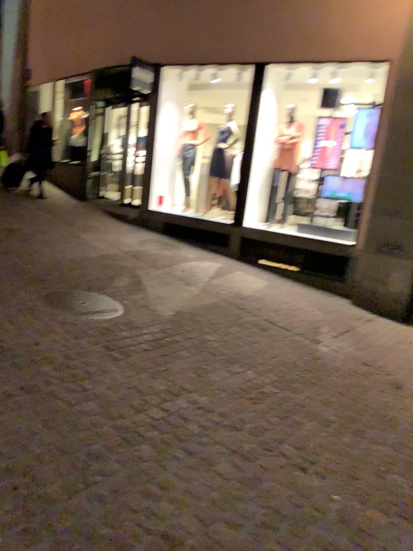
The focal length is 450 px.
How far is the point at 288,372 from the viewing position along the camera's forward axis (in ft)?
11.8

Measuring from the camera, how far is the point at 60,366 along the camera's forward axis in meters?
2.73

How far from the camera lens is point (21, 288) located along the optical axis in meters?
3.90

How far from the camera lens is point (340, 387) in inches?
140

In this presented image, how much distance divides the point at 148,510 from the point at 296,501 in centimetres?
70

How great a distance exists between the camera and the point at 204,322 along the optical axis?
4258 mm

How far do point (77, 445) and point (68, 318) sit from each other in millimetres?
1596

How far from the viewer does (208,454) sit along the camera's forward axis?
7.36 feet

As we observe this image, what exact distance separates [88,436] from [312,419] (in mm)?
1463

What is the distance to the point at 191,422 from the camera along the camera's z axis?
98.2 inches

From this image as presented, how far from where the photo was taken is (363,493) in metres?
2.26

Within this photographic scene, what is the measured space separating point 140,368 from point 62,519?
1.40 m

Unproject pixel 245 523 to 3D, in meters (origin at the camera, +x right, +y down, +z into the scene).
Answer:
(0.16, 1.03, 1.85)

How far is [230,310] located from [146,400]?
237 centimetres

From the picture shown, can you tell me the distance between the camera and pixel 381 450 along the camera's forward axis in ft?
9.04

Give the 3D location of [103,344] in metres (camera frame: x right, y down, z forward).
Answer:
(-0.72, 0.53, 3.22)

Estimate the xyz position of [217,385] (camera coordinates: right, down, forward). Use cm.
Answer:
(8, 78, 305)

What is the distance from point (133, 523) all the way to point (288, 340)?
9.56 ft
